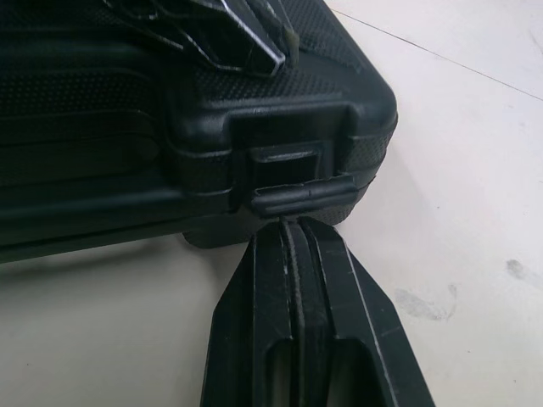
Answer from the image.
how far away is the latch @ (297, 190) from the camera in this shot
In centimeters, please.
8.3 centimeters
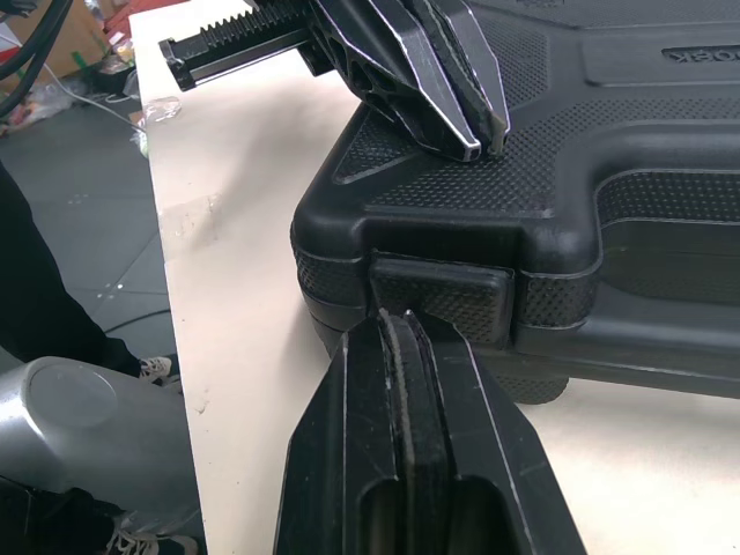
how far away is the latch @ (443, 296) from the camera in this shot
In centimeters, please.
10.5 centimeters
